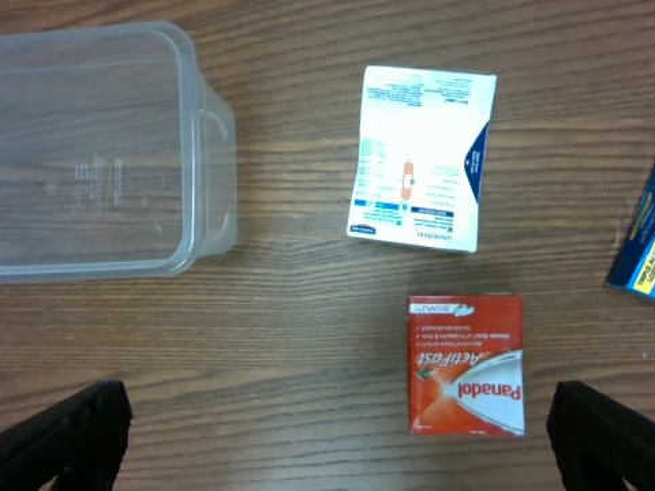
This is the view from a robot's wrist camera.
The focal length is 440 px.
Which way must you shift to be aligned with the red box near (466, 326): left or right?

right

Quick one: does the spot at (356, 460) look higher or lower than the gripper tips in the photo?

lower

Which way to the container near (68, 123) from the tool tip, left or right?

left

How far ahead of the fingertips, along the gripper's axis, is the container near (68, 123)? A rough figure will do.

about 28 cm

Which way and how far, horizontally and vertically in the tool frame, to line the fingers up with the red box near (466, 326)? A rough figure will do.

8 cm right, 9 cm down

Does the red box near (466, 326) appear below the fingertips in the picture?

no

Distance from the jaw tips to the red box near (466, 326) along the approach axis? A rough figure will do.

about 16 cm

